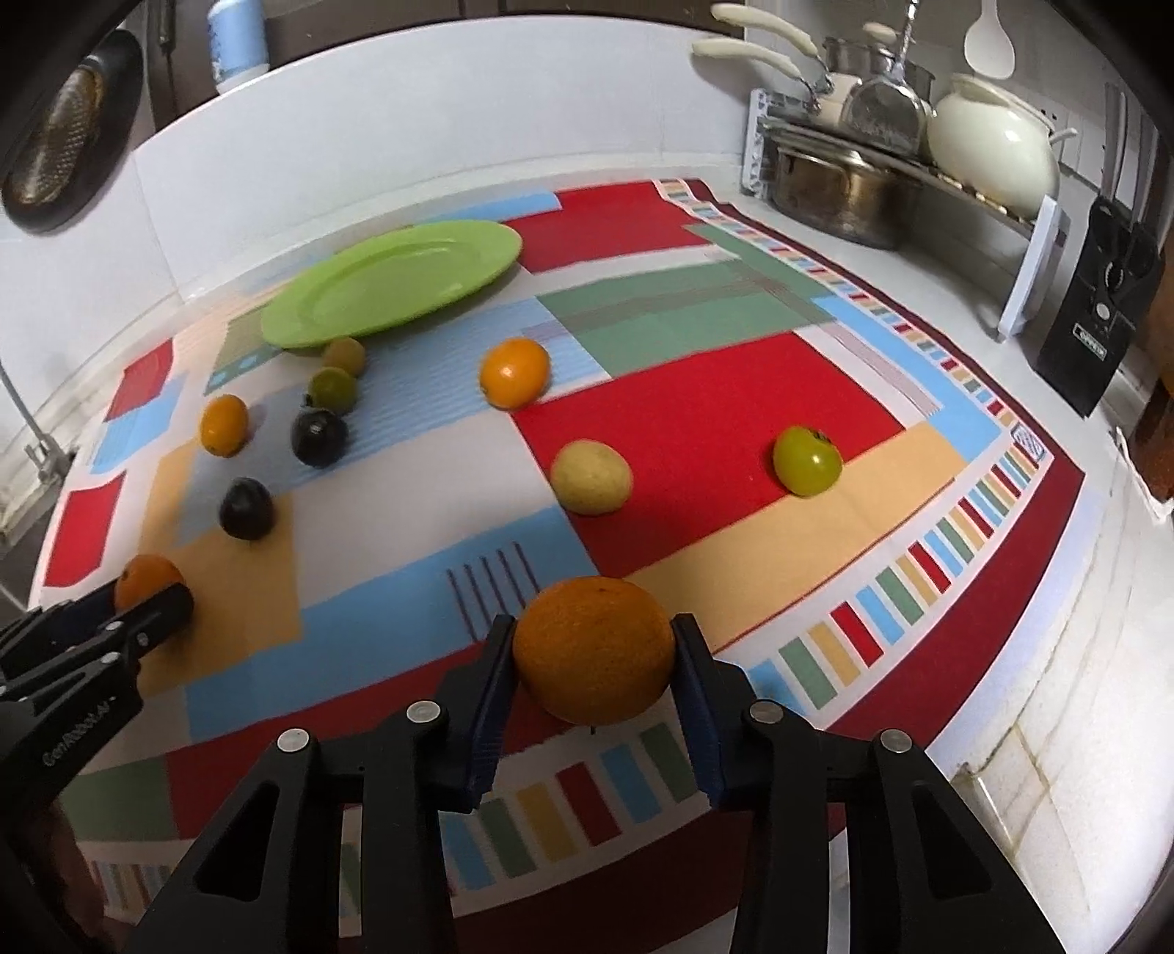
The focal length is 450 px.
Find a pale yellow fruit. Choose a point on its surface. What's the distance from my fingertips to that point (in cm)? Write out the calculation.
Where the fingertips would meet: pixel (597, 629), depth ≈ 12.9 cm
Pale yellow fruit: pixel (591, 475), depth ≈ 15.8 cm
Ahead = object depth − fingertip depth = 15.8 − 12.9 = 2.9 cm
Right of the fingertips ≈ -0.2 cm
Down from the fingertips ≈ -4.7 cm
Distance = √(ahead² + right² + down²) = √(2.9² + (-0.2)² + (-4.7)²) = 5.5 cm
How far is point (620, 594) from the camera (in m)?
0.103
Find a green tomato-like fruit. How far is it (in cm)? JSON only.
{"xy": [808, 461], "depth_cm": 16.1}
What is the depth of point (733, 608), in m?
0.147
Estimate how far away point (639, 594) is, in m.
0.104
